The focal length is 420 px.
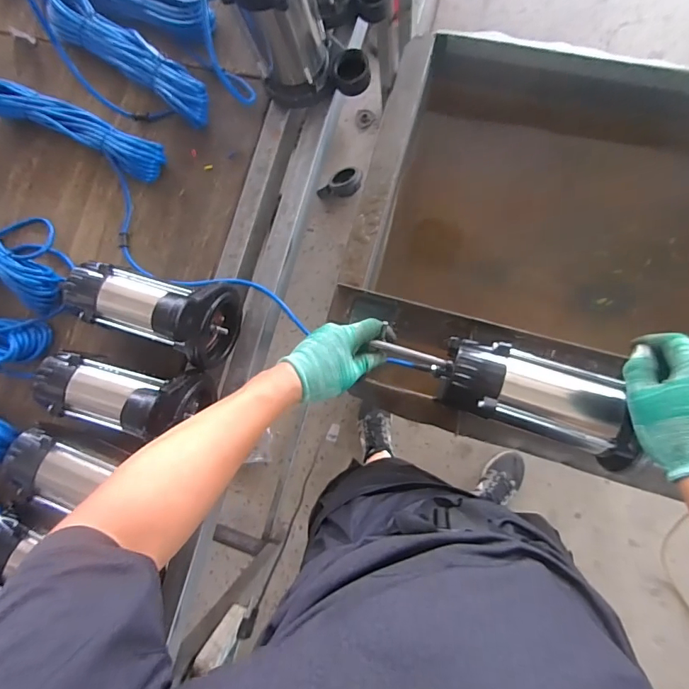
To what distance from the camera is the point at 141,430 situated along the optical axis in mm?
473

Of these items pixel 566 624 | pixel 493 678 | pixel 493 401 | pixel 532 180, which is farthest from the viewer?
pixel 532 180

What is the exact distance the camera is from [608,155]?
69.2cm

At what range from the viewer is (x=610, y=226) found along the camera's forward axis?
737 mm

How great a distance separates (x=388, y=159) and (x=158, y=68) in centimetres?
38.7

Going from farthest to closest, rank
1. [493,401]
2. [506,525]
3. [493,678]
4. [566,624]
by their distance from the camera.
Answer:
1. [493,401]
2. [506,525]
3. [566,624]
4. [493,678]

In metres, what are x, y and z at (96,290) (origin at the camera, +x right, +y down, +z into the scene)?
(-0.343, -0.076, 0.570)

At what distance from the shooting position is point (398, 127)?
24.68 inches

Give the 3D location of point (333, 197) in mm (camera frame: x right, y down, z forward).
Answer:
(-38, -506, 1411)

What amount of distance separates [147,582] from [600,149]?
0.851m

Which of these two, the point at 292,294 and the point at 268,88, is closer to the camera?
the point at 268,88

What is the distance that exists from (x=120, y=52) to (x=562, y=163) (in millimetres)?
768

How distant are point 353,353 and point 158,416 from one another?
0.806 ft

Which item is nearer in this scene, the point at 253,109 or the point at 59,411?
the point at 59,411

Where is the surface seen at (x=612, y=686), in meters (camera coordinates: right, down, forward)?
(0.169, 0.215, 0.275)

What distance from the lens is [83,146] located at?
667 mm

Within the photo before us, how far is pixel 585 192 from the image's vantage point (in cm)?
73.0

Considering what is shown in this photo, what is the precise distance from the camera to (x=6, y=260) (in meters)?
0.645

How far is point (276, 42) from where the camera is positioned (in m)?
0.546

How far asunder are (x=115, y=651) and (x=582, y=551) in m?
1.412

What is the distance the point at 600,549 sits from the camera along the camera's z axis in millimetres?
1294

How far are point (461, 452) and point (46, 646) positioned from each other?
4.053ft

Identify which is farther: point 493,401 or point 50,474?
point 50,474
